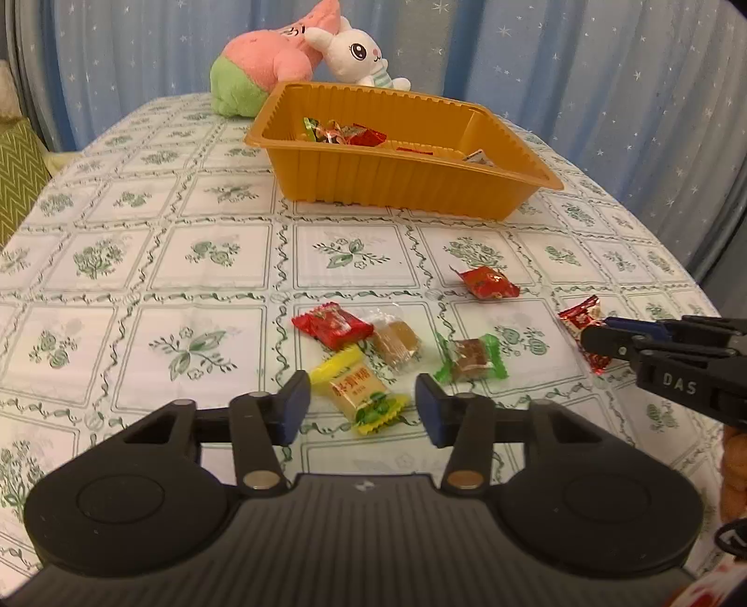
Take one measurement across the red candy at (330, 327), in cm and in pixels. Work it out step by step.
Real span ≈ 2.1 cm
Opposite edges: (321, 342), (342, 309)
Span in pixels = √((342 − 321)² + (342 − 309)²) = 39 px
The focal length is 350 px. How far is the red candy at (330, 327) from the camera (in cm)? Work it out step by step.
Depth = focal length × real span / span in pixels = 350 × 2.1 / 39 = 18.8 cm
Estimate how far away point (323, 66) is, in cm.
46.9
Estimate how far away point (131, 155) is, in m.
0.327
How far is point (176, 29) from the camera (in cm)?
58.5
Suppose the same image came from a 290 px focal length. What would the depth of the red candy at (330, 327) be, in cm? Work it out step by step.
Depth = focal length × real span / span in pixels = 290 × 2.1 / 39 = 15.6 cm
